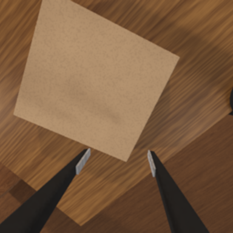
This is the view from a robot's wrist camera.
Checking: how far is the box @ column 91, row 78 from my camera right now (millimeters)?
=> 183 mm.
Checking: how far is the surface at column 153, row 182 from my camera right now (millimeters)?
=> 1325 mm.
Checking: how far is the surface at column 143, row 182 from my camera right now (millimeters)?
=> 1340 mm.
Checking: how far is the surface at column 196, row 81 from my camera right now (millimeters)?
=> 205 mm.
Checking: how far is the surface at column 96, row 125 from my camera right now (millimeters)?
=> 197 mm.
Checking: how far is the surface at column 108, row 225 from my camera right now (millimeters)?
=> 1529 mm.
